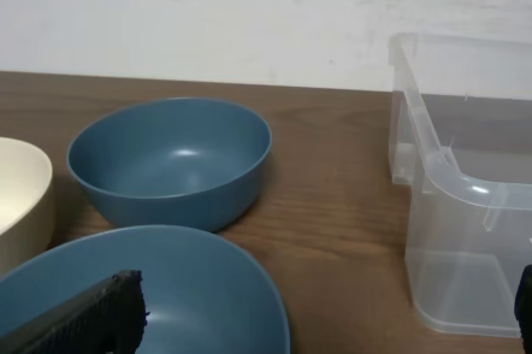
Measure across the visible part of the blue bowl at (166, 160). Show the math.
Real span ≈ 15.4 cm
Edges: (67, 157), (261, 167)
Span in the image = √((261 - 67)² + (167 - 157)²) = 194 px
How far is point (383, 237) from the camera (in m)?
0.34
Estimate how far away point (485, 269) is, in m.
0.22
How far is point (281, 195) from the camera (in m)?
0.38
